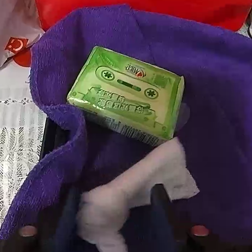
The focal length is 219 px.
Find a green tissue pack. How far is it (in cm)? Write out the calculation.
Location: (127, 93)
Edges: (76, 76), (179, 115)
Apparent span = sqrt((179 - 76)^2 + (115 - 76)^2) = 110 px
Physical span ≈ 7.6 cm
Depth = focal length * physical span / apparent span = 219 * 7.6 / 110 = 15.1 cm
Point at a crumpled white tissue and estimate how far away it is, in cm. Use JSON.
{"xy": [117, 218], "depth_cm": 11.1}
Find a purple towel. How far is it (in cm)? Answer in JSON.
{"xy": [241, 107], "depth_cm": 18.4}
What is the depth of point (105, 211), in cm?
10.9
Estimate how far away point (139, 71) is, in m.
0.155
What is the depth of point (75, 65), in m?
0.151
